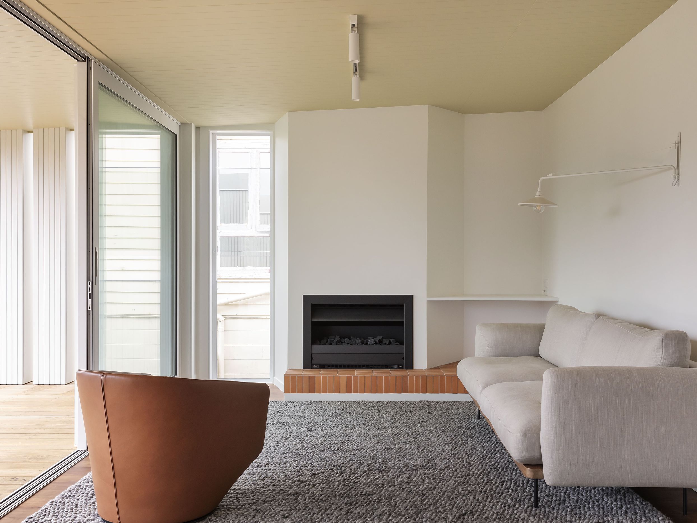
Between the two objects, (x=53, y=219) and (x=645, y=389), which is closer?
(x=645, y=389)

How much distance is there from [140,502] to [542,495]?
187 cm

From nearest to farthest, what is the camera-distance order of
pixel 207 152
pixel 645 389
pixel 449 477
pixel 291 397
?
pixel 645 389 → pixel 449 477 → pixel 291 397 → pixel 207 152

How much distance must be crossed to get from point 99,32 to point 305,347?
2867 millimetres

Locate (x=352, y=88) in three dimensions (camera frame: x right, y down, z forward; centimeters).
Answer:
(3, -120, 344)

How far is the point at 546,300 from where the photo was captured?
14.3 ft

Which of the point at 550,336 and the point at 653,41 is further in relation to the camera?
the point at 550,336

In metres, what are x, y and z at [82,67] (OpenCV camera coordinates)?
(-1.74, -1.27, 3.29)

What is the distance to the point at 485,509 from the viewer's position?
2280 millimetres

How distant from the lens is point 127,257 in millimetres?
3799

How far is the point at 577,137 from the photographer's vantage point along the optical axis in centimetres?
391

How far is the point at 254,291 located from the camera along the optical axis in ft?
16.8

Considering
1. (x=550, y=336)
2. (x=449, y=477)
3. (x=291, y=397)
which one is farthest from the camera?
(x=291, y=397)

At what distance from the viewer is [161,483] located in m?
2.06

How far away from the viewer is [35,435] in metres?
3.47

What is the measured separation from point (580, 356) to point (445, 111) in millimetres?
2607

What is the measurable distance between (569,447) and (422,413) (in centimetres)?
179

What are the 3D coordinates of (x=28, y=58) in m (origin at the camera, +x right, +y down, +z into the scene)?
(-2.16, -1.37, 3.41)

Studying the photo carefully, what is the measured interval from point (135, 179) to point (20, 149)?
2246 millimetres

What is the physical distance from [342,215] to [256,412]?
255 centimetres

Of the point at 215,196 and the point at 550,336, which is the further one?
the point at 215,196

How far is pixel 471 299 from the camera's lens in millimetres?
4343

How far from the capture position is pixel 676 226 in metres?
2.64
